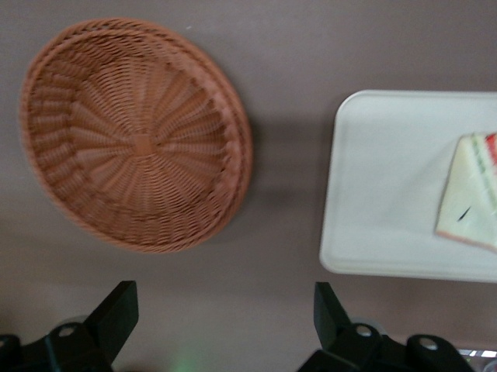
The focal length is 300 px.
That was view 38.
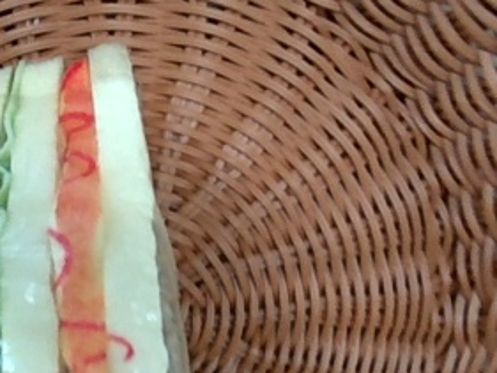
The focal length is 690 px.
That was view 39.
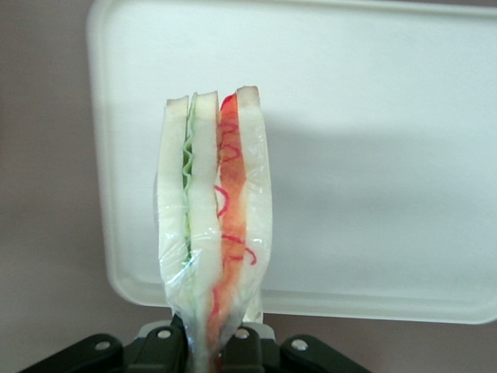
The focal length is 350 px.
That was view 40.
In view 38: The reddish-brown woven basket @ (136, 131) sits 16 inches from the camera.
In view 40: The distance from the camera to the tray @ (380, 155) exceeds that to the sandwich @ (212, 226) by 7 inches.
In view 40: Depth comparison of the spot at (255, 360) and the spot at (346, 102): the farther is the spot at (346, 102).
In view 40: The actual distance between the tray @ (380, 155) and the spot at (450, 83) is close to 3 inches.
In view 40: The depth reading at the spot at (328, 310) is 13 inches.
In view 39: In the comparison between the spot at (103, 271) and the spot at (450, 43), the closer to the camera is the spot at (103, 271).
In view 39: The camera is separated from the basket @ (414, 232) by 9 inches.
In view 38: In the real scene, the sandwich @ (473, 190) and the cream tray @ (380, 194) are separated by 5 inches, point to point.
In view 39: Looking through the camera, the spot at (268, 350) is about 9 inches away.
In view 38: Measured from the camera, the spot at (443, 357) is 4 inches away.
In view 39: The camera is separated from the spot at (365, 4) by 8 inches.
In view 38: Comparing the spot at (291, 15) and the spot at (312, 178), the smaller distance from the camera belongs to the spot at (291, 15).
